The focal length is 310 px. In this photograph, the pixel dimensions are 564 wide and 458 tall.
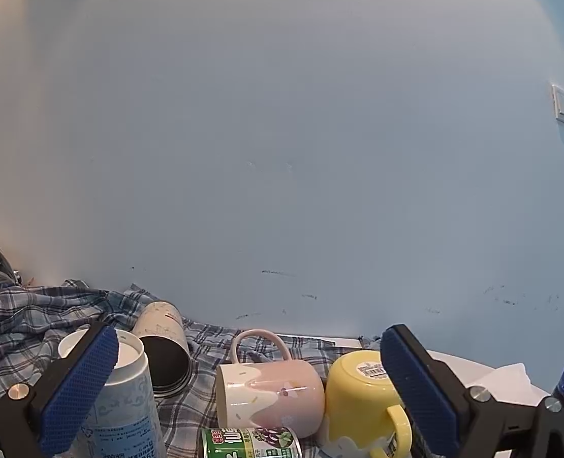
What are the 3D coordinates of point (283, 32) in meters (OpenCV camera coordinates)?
(0.013, -0.354, 0.486)

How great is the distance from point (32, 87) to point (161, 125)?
383 millimetres

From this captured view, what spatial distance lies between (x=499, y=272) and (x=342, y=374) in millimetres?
482

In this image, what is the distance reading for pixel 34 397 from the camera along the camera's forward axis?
5.3 centimetres

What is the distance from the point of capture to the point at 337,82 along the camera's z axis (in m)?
0.496

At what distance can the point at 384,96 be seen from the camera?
49.8cm

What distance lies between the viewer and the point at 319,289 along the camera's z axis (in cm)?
53.5

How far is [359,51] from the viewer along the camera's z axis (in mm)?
489

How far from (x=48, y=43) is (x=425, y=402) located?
86.3 centimetres

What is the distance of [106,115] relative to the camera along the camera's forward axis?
50.5cm

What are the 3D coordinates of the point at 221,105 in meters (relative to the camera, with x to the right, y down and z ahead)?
(-0.100, -0.213, 0.504)

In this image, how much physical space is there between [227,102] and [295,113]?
0.388 feet

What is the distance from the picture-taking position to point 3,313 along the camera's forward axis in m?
0.307

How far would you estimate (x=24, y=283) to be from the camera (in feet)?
1.765

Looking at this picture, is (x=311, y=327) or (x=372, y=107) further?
(x=311, y=327)
